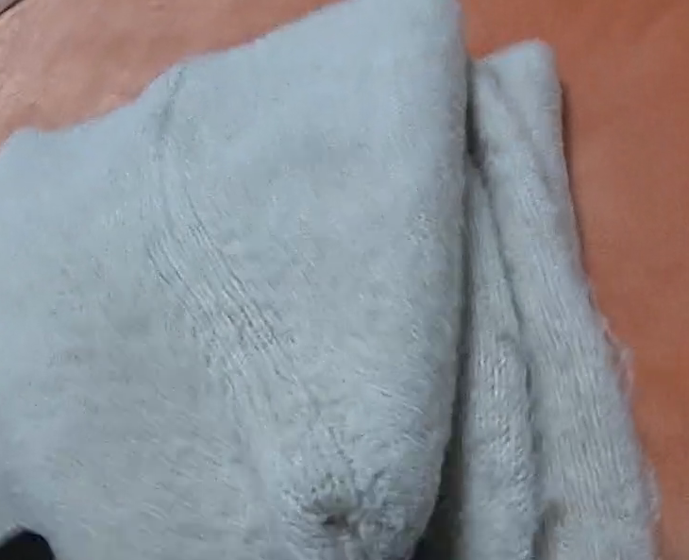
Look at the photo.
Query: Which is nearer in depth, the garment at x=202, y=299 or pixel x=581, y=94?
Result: The garment at x=202, y=299
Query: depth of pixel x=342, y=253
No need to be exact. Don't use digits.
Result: Fourteen centimetres
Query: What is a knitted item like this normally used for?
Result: It looks like a soft knitted garment, which would normally be worn to keep warm.
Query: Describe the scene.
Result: A fuzzy, pale grey knitted item lies folded in a loose heap on an orange surface. It has ribbed lines running across it and a puckered spot near the bottom of the view. Small dark shapes show at the lower edge, possibly parts of the gripper.
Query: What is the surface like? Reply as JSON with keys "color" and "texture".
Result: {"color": "orange", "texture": "mostly smooth"}
